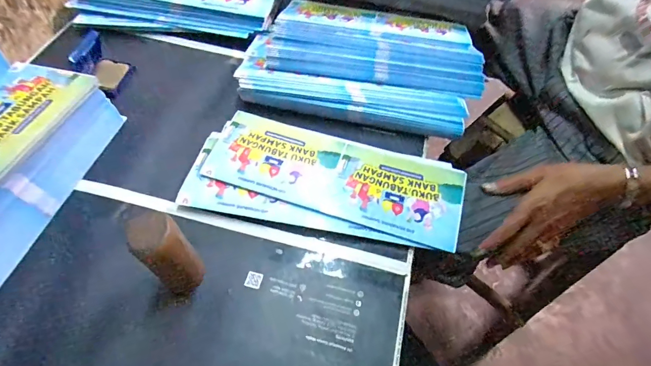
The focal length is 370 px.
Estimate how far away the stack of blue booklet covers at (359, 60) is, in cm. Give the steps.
Opposite edges: (246, 50), (484, 87)
Actual span ≈ 35.9 cm
Span in pixels = √((484 - 246)² + (87 - 50)²) = 241 px
Distance from the camera = focal length · actual span / span in pixels = 370 · 35.9 / 241 = 55.1 cm
